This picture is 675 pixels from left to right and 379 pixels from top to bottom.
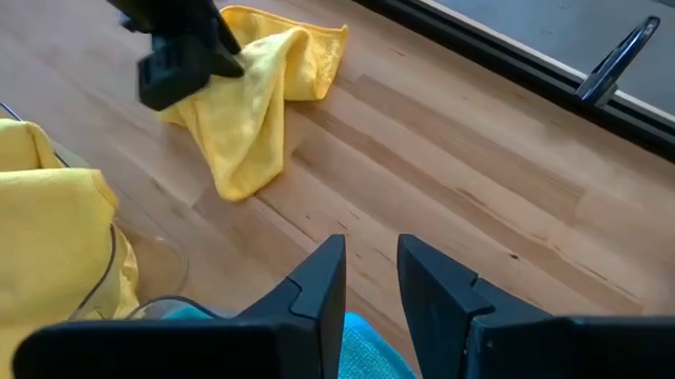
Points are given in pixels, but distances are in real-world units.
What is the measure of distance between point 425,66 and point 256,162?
0.625 feet

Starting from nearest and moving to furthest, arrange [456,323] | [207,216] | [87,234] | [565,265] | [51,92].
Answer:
[456,323] < [87,234] < [565,265] < [207,216] < [51,92]

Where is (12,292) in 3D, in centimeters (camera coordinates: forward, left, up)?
(19.8, 19.4, -6.0)

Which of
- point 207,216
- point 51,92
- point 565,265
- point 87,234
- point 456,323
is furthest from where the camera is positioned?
point 51,92

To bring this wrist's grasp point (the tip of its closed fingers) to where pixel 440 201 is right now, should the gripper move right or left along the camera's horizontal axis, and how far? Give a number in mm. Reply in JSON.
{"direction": "right", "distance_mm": 73}

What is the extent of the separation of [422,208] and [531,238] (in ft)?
0.301

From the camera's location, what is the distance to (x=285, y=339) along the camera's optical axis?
35 millimetres

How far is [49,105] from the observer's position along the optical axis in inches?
14.37

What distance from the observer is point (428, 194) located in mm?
301

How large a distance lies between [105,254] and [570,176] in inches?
13.97

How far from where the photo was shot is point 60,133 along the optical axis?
35.3 cm

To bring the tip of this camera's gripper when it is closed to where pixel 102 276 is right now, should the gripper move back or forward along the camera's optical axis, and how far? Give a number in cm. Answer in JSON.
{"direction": "forward", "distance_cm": 9.5}

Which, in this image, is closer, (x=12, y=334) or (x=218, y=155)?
(x=12, y=334)

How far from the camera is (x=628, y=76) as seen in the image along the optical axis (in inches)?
12.21

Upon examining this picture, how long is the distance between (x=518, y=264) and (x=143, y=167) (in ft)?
1.157

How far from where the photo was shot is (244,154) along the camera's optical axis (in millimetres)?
305

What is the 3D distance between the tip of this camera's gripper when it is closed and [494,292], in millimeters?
46

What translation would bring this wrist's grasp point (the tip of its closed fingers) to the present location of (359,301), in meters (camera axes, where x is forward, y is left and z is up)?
(0.170, -0.002, -0.072)

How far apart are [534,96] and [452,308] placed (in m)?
0.322

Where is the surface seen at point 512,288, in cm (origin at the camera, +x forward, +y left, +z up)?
(27.2, -13.5, -7.9)

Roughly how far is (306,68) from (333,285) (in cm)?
29.0

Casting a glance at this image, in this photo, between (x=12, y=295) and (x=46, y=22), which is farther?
(x=46, y=22)

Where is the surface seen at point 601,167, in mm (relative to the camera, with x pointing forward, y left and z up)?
(295, -225, 20)

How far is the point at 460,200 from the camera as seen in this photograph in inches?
11.70

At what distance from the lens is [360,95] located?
0.337 metres

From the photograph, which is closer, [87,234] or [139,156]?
[87,234]

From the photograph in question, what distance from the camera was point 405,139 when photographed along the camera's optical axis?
31.9 centimetres
